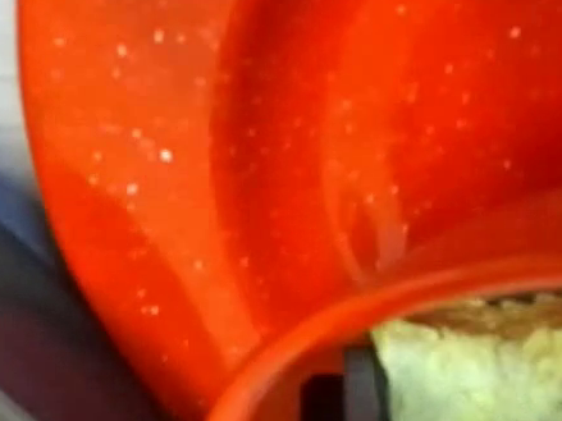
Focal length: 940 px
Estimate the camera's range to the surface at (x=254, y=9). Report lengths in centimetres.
15.9
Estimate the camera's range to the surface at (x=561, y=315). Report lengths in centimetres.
15.0
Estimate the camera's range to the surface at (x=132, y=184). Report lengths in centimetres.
18.8
